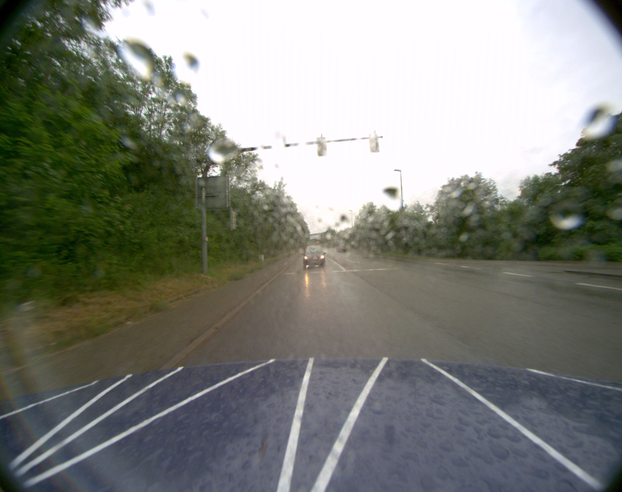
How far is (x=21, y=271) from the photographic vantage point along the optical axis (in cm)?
389

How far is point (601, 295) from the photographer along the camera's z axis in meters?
6.49

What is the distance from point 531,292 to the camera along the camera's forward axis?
6.94 m

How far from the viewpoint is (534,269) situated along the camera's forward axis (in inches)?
482

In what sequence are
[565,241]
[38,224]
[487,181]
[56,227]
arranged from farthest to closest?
[487,181]
[565,241]
[56,227]
[38,224]

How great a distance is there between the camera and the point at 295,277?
1173 centimetres

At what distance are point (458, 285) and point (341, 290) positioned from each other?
4513 millimetres

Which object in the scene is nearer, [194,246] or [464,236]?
[194,246]

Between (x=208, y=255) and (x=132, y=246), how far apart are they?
187 inches

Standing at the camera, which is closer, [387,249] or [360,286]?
[360,286]

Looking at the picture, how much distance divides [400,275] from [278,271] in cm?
730

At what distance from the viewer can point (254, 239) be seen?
19.3 meters

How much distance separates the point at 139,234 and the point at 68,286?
108 inches

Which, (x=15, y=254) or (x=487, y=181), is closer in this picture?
(x=15, y=254)

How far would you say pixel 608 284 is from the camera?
7775 mm

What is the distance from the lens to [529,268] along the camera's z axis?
41.9 feet

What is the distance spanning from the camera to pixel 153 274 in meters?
7.28

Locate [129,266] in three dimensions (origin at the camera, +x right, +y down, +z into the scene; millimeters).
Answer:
(-5210, 504, 6243)

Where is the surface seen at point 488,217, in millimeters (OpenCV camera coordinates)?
(19605, -3475, 24246)

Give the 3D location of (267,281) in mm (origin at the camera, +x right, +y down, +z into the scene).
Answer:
(-2074, 1527, 10234)

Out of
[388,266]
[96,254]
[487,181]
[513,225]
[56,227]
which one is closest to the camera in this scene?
[56,227]

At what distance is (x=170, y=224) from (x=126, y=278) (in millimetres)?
4082

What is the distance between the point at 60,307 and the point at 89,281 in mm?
936
